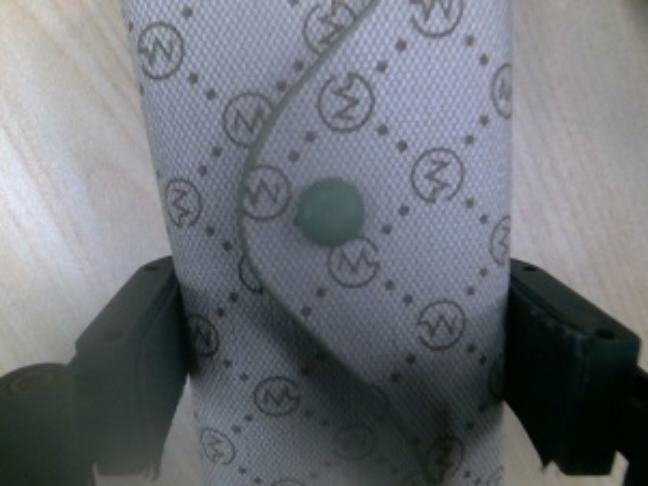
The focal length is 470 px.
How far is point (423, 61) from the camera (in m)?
0.06
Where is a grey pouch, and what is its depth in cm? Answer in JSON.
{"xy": [334, 194], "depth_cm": 6.1}
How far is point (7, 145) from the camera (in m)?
0.10
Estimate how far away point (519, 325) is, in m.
0.07
